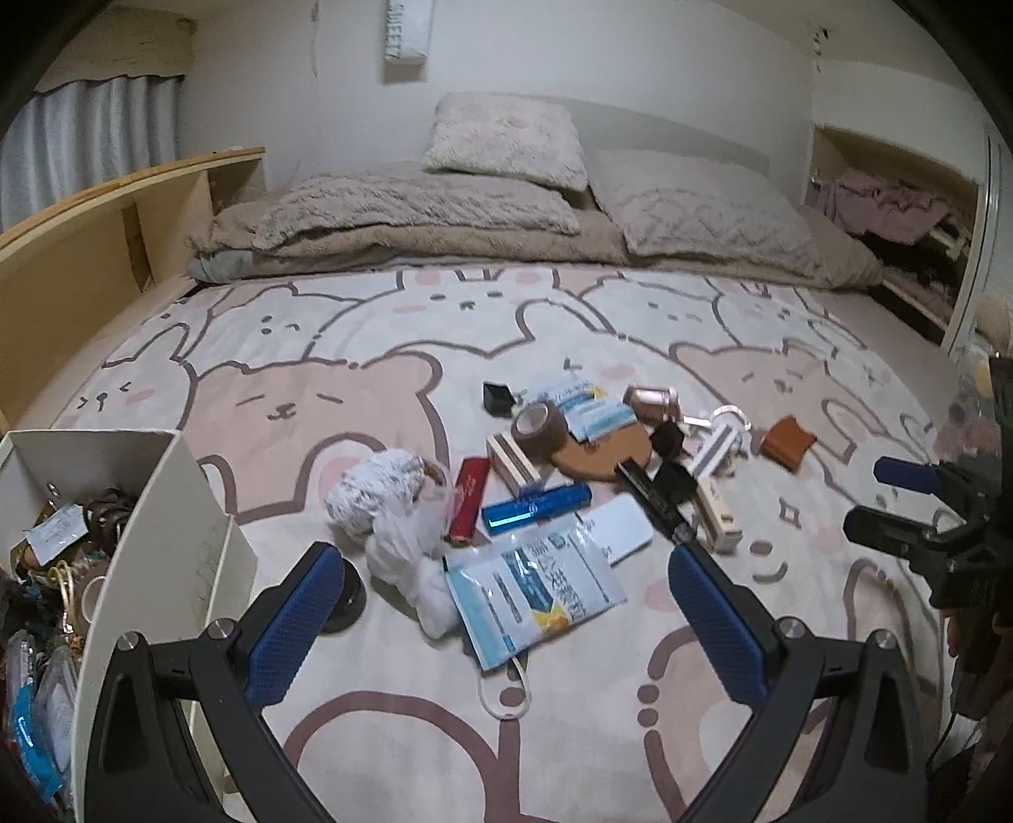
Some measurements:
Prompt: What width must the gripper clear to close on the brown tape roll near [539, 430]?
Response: 0.043 m.

